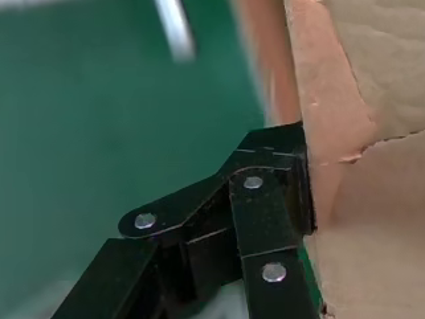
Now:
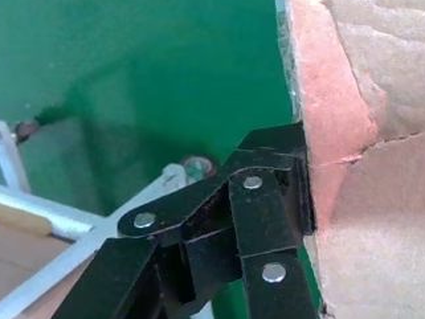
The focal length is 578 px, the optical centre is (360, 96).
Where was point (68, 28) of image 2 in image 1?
[117, 195]
